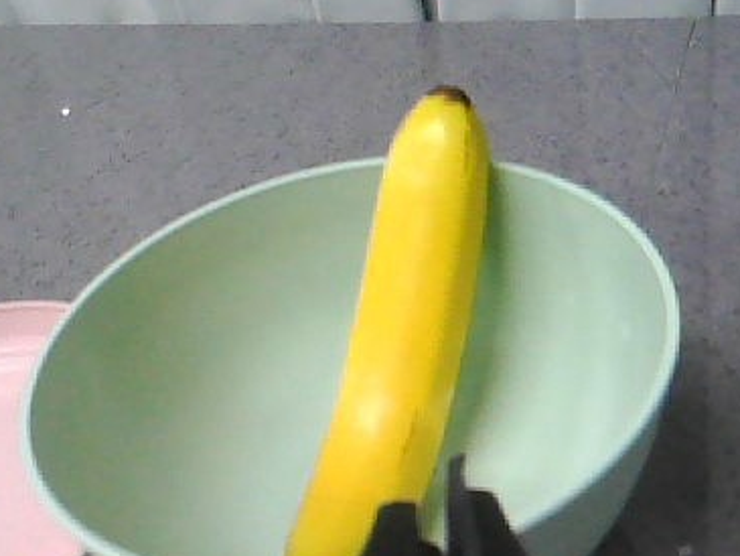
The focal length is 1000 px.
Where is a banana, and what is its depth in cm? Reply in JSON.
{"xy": [380, 447], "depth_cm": 33.3}
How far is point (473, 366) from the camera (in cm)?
38.8
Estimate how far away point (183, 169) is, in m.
0.607
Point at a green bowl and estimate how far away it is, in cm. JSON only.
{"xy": [187, 376], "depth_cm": 37.4}
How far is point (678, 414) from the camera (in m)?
0.390
